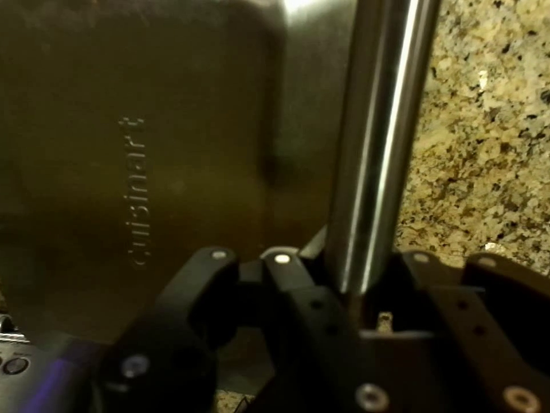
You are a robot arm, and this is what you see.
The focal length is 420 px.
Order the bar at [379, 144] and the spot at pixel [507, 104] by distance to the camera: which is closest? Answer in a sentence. The nearer to the camera, of the bar at [379, 144] and the spot at pixel [507, 104], is the bar at [379, 144].
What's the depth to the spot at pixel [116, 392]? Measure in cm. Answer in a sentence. The camera sees the spot at pixel [116, 392] at a depth of 7.8 centimetres.
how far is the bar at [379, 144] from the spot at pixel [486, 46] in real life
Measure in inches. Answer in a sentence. As the crow flies, the spot at pixel [486, 46] to the bar at [379, 144] is 12.6 inches.
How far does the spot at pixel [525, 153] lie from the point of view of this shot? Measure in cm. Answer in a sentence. From the viewpoint of this photo, the spot at pixel [525, 153] is 41.1 centimetres away.
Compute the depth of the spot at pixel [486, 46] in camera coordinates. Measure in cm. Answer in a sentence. The spot at pixel [486, 46] lies at roughly 37.0 centimetres from the camera.
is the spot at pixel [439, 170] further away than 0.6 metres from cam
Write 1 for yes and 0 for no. 0
